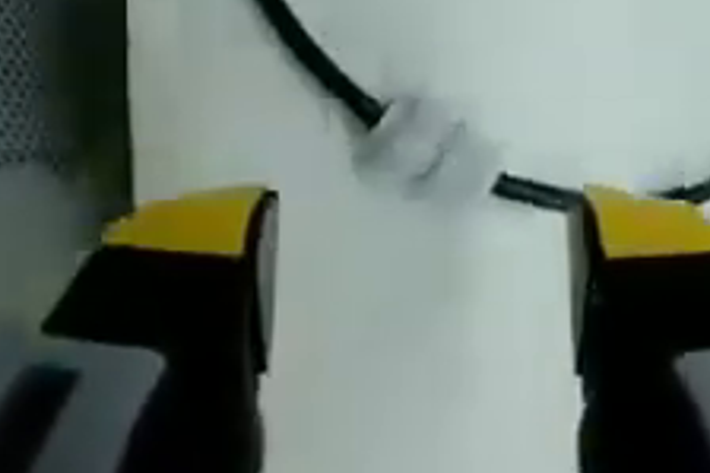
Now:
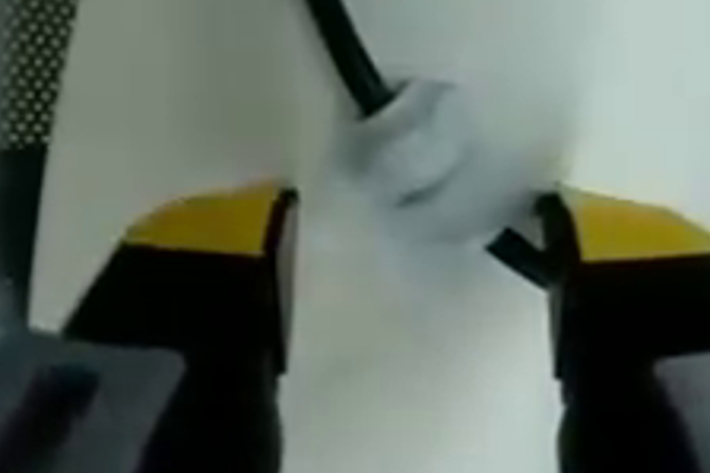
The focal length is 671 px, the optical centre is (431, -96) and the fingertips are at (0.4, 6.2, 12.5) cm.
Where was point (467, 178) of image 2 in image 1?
[445, 147]
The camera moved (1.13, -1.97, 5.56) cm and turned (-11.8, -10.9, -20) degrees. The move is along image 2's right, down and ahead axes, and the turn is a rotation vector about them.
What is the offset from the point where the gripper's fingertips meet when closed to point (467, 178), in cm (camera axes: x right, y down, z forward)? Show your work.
In image 1: (445, 147)
Lens distortion: large, but it has little effect on this depth
With the camera's turn undone = (445, 147) rotated by (11.8, 10.9, 20) degrees = (510, 16)
Shift in y = 16 − 178 = -162 px
Pixels from centre = 16 − (-96) = 112 px
Depth = (focal length × move down − pixels from centre × move ahead) / shift = (671 × (-1.97) − 112 × 5.56) / (-162) = (-1321.87 − 622.72) / (-162) = -1944.59 / (-162) = 12.0 cm
Right of the camera ≈ 0.7 cm
Down from the camera ≈ 5.2 cm
From the fingertips = (right, down, depth) − fingertips = (0.7, 5.2, 12.0) − (0.4, 6.2, 12.5) = (0.3, -1.0, -0.5) cm
Between the fingers? yes
